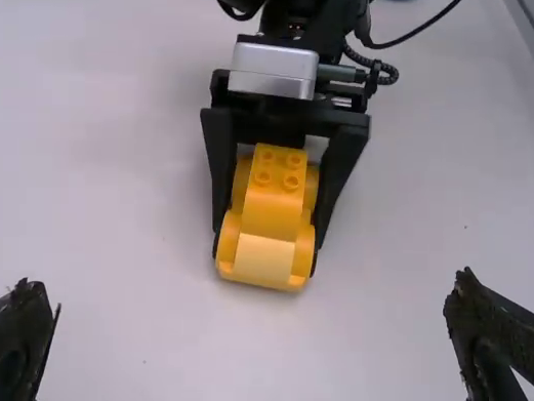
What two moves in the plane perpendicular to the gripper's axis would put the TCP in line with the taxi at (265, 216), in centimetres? right: 1.4, down: 5.9
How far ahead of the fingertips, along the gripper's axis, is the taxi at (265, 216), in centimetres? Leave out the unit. 12.2
